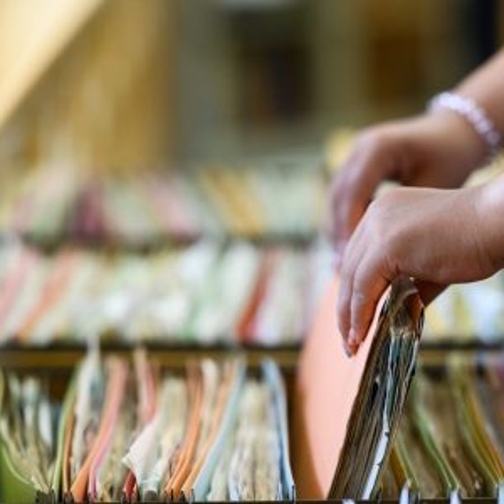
The white beaded bracelet near x=471, y=116 — real length? Measure in meters.
0.06 m
